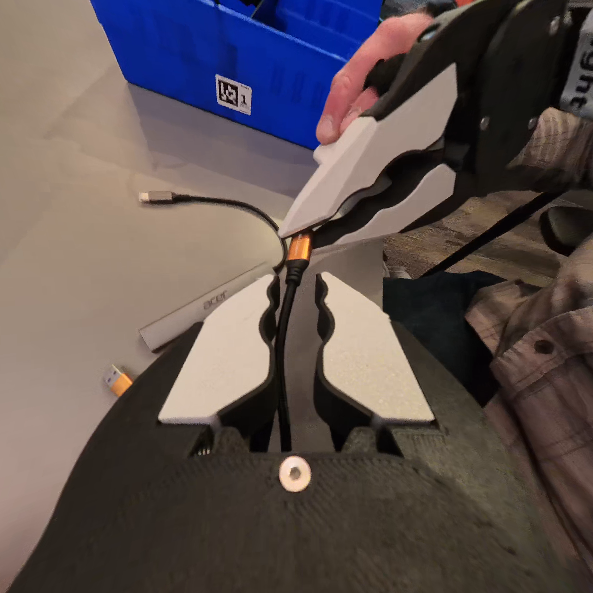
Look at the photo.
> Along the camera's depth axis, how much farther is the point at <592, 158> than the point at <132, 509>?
21.3 cm
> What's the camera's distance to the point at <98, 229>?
22.7 cm
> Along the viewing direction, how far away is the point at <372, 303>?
10.3 cm
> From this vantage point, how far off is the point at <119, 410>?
6.4 cm
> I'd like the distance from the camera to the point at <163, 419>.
6.2 cm
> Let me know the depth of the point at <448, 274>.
38.3 cm
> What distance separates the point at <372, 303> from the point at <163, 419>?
8.0 cm
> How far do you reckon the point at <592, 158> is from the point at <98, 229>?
48.4 cm
